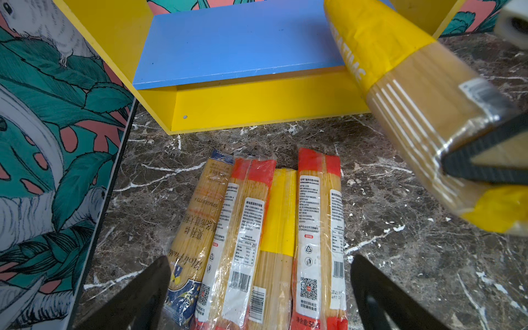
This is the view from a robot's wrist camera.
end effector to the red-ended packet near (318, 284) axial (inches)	4
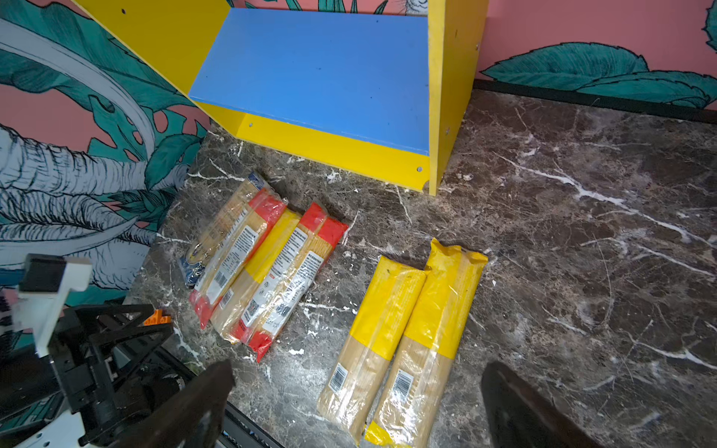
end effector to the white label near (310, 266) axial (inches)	13
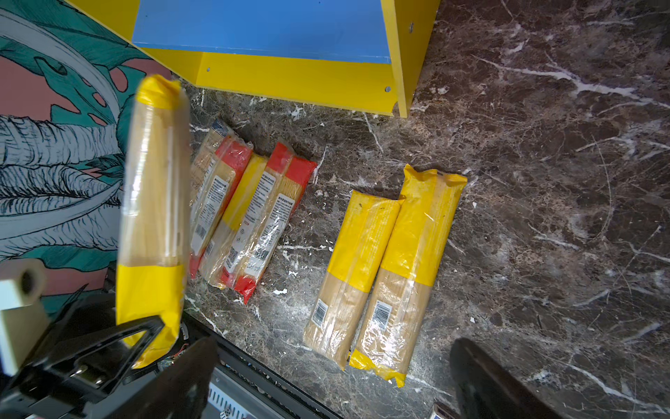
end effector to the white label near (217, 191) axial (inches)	15
